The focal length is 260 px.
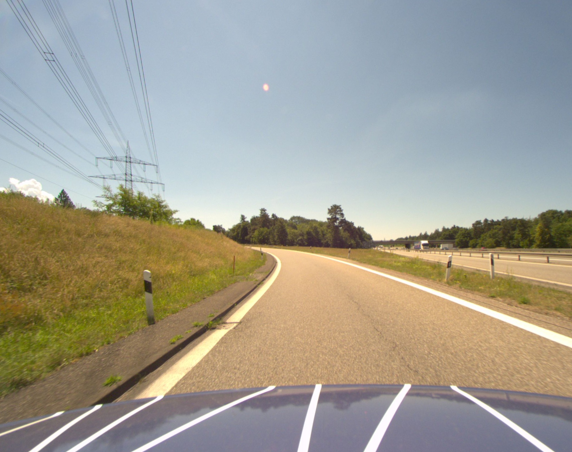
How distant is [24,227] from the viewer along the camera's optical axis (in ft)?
31.4

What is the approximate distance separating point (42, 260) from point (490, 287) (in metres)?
13.2

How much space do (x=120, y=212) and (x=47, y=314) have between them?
27.5 meters

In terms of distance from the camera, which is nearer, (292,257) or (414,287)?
(414,287)

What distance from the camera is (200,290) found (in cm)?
1006

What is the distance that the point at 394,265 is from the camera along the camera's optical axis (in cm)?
1641

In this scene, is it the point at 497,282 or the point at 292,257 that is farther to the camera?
the point at 292,257

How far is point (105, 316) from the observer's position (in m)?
6.47

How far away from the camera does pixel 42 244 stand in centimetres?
894

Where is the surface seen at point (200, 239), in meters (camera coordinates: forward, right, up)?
(24.05, -7.18, -1.26)

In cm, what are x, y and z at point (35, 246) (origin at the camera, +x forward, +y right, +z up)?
(860, -713, -67)

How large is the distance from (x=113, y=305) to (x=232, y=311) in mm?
2656

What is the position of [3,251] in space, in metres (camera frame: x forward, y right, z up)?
(7.68, -7.09, -0.73)

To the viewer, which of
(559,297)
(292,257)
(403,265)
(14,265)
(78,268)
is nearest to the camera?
(559,297)

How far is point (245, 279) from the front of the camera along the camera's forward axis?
1409 cm

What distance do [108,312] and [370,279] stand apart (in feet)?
30.9

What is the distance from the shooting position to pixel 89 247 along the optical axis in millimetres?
10630

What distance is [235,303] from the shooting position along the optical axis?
25.7 ft

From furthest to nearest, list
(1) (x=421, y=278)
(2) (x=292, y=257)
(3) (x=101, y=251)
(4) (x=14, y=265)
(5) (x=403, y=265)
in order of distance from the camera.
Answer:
(2) (x=292, y=257) > (5) (x=403, y=265) > (1) (x=421, y=278) > (3) (x=101, y=251) > (4) (x=14, y=265)

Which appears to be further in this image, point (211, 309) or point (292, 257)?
point (292, 257)

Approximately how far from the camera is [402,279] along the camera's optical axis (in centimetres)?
1043

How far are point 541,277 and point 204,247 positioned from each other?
20.5m

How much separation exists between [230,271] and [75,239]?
6450 millimetres
